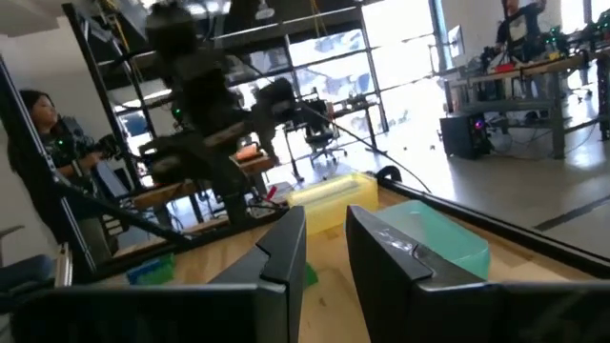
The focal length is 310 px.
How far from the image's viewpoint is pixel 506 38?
313.4 cm

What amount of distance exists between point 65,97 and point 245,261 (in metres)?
4.274

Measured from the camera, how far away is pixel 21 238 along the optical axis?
116.68 inches

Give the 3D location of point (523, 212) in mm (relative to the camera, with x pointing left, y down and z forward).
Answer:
(-1512, 298, 2117)

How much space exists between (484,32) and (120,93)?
398.5cm

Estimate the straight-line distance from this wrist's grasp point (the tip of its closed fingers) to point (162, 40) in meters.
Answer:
0.313

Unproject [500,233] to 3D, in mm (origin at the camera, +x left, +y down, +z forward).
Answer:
(-284, 93, 444)

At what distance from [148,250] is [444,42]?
427.2cm

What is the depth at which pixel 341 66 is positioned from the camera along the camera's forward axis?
431.6 cm

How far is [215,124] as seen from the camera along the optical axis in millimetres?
338

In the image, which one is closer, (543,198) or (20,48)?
(543,198)

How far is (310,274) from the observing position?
0.461 metres

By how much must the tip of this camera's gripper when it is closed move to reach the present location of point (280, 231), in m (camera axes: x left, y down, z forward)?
(0.017, -0.002, -0.026)

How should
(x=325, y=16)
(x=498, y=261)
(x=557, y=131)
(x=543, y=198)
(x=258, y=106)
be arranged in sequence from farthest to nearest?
(x=325, y=16)
(x=557, y=131)
(x=543, y=198)
(x=498, y=261)
(x=258, y=106)

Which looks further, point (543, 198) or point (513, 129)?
point (513, 129)

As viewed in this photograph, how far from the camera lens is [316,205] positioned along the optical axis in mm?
618

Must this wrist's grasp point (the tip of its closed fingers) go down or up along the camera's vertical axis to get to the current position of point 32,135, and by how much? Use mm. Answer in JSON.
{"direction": "up", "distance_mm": 89}

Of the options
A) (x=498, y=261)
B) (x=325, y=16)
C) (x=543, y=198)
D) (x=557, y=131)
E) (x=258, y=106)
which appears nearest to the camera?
(x=258, y=106)

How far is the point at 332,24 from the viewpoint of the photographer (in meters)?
4.212

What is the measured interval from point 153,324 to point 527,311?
43 millimetres

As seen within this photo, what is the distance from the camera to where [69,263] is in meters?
0.648

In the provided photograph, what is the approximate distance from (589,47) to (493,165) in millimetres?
1314

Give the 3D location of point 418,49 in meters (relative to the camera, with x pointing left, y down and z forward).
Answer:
(-1.611, -1.687, 4.330)

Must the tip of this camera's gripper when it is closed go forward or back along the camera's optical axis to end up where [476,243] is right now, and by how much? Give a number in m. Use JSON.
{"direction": "forward", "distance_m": 0.237}

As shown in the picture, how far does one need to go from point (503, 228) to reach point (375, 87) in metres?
4.211

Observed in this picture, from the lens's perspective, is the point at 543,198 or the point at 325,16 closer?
the point at 543,198

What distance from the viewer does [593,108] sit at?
119.87 inches
